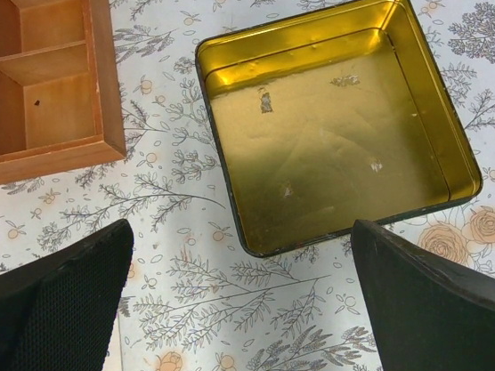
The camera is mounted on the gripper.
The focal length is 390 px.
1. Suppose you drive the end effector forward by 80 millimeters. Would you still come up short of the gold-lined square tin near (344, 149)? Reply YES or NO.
YES.
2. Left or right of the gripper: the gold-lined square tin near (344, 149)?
Right.
